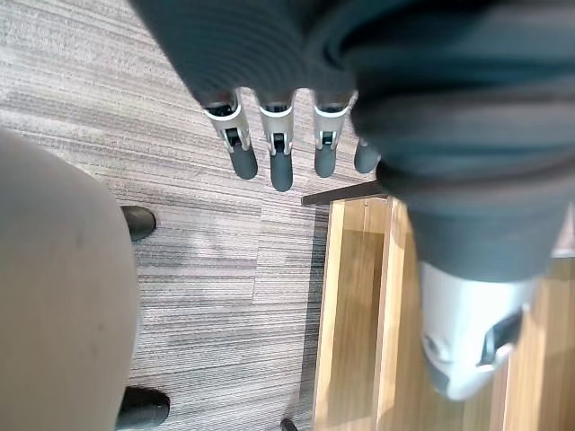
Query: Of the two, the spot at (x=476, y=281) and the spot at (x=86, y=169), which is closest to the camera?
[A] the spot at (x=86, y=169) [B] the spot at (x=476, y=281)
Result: [B] the spot at (x=476, y=281)
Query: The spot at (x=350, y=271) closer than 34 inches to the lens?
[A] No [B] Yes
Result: [B] Yes
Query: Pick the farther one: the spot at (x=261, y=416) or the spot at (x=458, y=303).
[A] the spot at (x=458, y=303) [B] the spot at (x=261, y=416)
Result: [B] the spot at (x=261, y=416)
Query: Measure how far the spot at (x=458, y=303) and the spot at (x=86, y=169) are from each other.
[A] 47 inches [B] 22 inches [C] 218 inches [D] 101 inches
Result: [B] 22 inches
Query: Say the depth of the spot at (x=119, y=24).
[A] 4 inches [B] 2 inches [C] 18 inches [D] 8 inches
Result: [C] 18 inches
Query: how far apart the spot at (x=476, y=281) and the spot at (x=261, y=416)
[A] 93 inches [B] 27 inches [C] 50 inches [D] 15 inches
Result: [B] 27 inches
